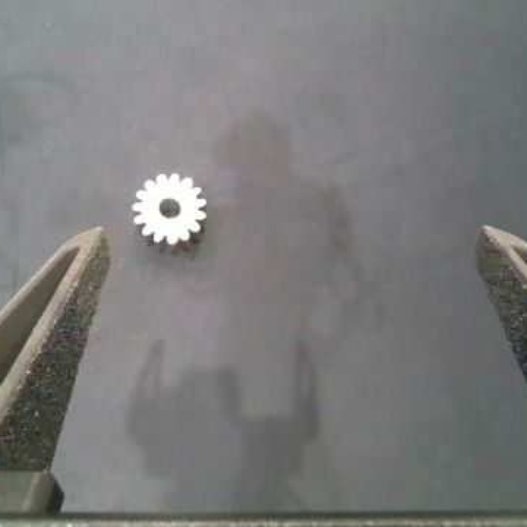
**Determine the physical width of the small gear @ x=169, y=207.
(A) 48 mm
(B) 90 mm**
A

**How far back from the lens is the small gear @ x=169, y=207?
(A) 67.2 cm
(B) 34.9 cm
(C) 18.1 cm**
B

